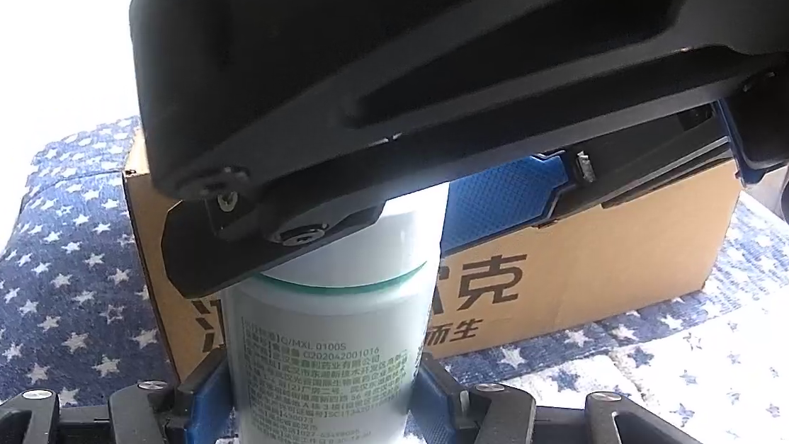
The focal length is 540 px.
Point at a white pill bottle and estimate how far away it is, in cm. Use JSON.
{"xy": [321, 338], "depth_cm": 10.1}
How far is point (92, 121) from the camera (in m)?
0.58
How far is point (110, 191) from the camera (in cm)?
38.9
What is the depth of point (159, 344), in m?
0.25
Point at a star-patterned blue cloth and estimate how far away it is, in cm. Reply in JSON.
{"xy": [59, 282], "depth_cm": 29.3}
